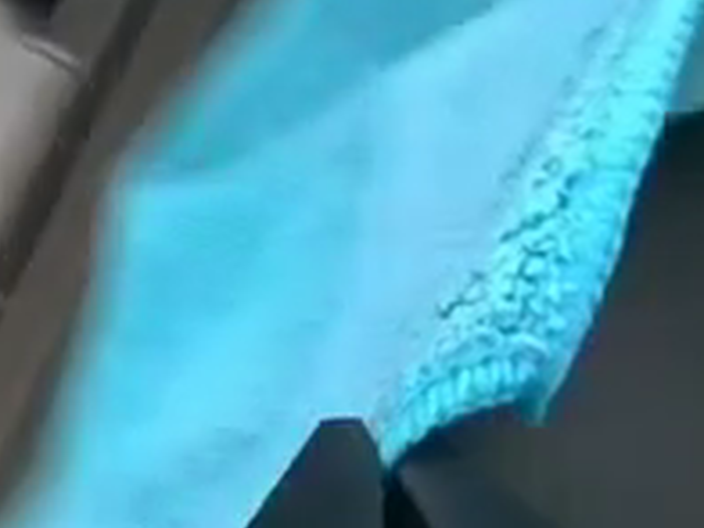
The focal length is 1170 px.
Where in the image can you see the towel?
(554, 238)

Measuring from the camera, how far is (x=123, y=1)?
36.3cm

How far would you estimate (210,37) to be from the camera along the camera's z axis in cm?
37.3

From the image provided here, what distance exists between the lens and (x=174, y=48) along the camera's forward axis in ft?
1.218

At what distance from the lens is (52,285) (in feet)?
1.189

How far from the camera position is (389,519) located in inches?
3.47

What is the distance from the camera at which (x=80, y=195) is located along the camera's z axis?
0.367m
